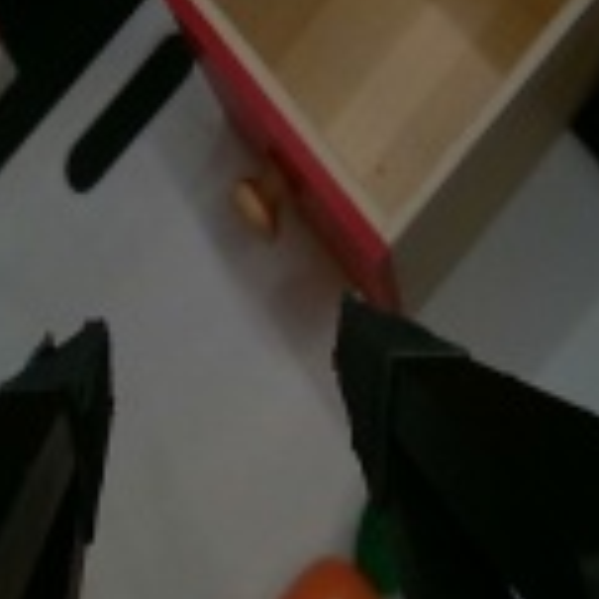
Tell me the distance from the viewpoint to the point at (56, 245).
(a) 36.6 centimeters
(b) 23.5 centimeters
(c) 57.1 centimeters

(a) 36.6 centimeters

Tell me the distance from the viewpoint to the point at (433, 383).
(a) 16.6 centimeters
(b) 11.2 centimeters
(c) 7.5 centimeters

(b) 11.2 centimeters

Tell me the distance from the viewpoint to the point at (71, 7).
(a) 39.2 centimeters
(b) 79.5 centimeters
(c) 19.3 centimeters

(a) 39.2 centimeters

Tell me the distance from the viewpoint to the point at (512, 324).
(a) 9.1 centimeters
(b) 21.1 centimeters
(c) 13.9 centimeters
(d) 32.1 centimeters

(d) 32.1 centimeters

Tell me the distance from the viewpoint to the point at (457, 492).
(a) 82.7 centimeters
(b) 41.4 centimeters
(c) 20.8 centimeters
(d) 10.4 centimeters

(d) 10.4 centimeters

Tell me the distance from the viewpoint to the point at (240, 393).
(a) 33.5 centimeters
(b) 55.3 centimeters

(a) 33.5 centimeters

